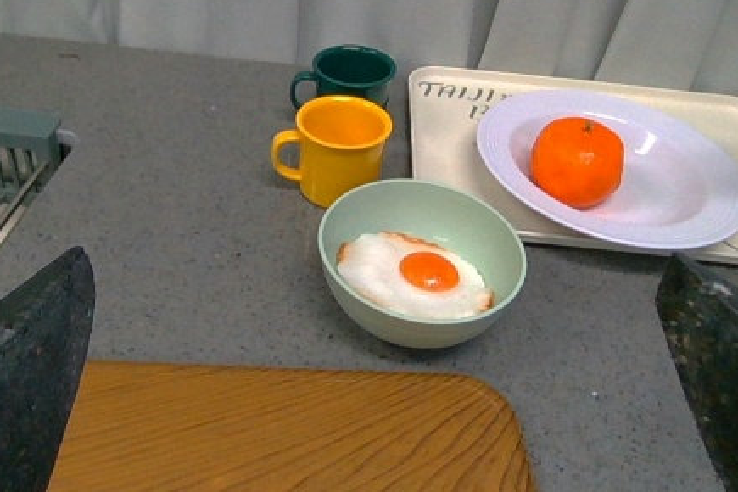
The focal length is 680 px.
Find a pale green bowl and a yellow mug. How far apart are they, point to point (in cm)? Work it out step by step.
Pale green bowl: at (445, 329), depth ≈ 39.1 cm
Yellow mug: at (335, 145), depth ≈ 51.0 cm
Gap across the image ≈ 12.3 cm
Depth gap = 51.0 - 39.1 = 11.9 cm
Straight-line distance = √(gap across the image² + depth gap²) = √(12.3² + 11.9²) = 17.1 cm
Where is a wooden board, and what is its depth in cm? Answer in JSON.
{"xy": [277, 464], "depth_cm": 34.8}
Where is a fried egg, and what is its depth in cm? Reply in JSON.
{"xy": [419, 272], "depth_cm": 45.5}
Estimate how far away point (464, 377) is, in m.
0.403
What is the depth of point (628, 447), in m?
0.381
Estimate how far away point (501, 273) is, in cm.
44.4
